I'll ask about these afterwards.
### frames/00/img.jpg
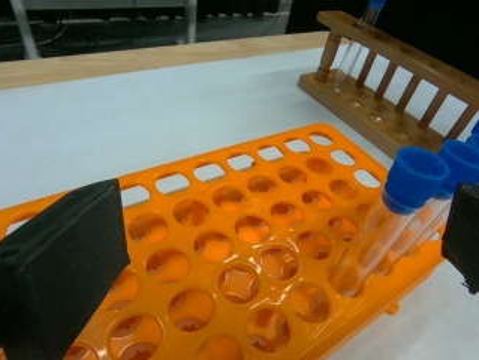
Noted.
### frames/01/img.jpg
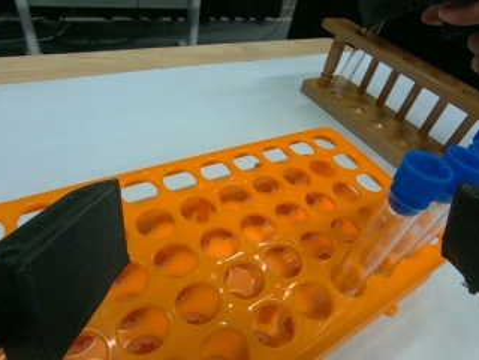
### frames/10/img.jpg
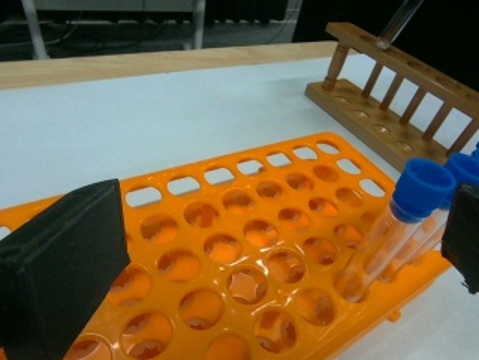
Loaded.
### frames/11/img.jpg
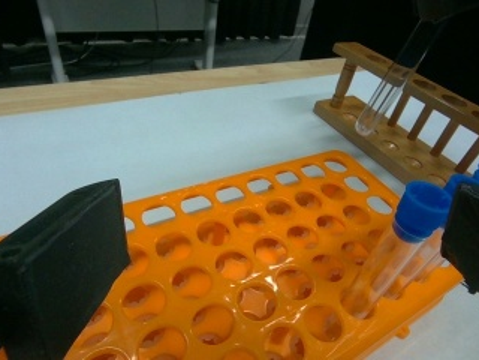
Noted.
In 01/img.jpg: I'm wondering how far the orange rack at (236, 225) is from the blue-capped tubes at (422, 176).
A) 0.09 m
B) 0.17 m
A
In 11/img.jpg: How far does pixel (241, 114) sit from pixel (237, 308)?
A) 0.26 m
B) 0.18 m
A
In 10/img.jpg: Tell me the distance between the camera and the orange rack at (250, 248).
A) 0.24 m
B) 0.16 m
B
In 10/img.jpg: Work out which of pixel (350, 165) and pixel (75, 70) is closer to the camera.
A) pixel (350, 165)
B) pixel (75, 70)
A
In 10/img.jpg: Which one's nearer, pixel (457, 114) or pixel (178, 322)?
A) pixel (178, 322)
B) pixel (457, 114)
A
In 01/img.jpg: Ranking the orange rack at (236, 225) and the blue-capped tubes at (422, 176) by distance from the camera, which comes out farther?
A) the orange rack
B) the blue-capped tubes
A
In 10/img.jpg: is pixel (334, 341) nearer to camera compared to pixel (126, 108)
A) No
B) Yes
B
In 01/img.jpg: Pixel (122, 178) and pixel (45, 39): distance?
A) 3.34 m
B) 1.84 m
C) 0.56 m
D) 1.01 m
B
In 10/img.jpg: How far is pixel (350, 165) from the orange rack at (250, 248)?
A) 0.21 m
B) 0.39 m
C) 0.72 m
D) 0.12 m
D
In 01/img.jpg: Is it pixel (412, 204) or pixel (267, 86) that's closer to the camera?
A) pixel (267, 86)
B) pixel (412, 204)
B
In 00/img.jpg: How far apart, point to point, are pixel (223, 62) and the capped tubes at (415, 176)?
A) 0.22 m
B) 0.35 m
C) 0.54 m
B
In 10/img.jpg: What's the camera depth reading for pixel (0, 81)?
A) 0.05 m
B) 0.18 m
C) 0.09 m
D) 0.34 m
D
